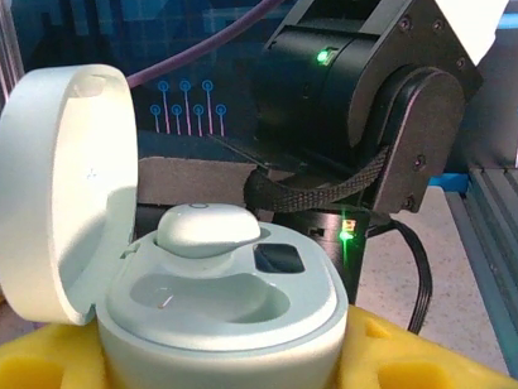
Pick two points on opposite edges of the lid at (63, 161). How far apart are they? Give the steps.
Actual span ≈ 3.5 cm
Edges: (63, 68), (63, 322)
Span in the image = 322 - 68 = 254 px
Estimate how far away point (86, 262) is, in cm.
8.5
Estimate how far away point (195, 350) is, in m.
0.061
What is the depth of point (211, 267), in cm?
7.6
